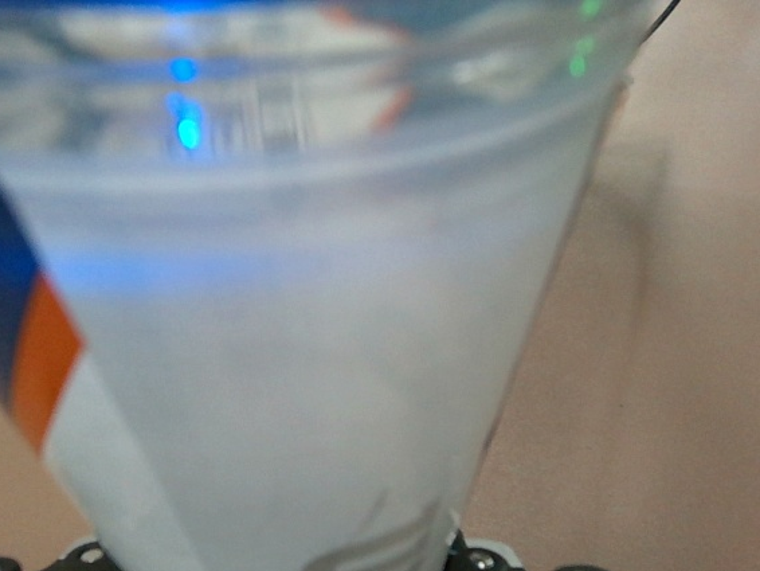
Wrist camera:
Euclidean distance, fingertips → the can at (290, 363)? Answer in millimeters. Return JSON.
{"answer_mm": 53}
